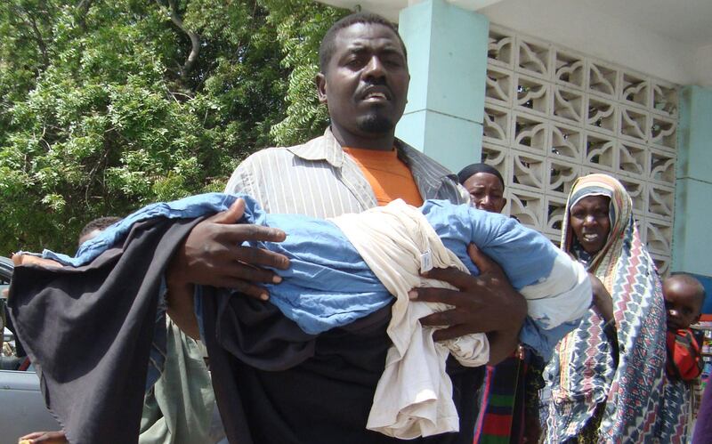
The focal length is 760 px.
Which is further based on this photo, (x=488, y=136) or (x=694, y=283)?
(x=488, y=136)

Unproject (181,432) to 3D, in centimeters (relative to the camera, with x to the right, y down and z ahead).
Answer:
(-70, 84, 303)

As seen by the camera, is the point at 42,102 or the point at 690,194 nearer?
the point at 690,194

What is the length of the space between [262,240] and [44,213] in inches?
381

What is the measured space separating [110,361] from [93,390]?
0.06m

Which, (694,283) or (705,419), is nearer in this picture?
(705,419)

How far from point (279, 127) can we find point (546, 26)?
3635 millimetres

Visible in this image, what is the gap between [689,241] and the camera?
6133mm

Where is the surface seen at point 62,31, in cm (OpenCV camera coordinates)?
(-452, -293, 1167)

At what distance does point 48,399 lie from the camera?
1.53 metres

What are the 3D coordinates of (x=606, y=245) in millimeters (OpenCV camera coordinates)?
(1217, 112, 3684)

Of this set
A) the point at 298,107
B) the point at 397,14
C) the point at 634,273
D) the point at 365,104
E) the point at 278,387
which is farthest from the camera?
the point at 298,107

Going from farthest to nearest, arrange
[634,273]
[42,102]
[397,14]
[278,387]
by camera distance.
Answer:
[42,102] → [397,14] → [634,273] → [278,387]

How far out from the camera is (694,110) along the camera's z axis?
20.4 ft

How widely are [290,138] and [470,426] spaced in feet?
21.9

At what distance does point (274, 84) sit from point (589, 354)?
8247mm

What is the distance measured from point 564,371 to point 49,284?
2563mm

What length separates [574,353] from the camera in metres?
3.46

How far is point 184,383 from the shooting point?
306 centimetres

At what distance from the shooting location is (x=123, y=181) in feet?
30.8

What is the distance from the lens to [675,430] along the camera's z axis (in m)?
3.53

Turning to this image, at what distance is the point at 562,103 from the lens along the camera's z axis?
18.8ft

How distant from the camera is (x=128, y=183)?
9.24m
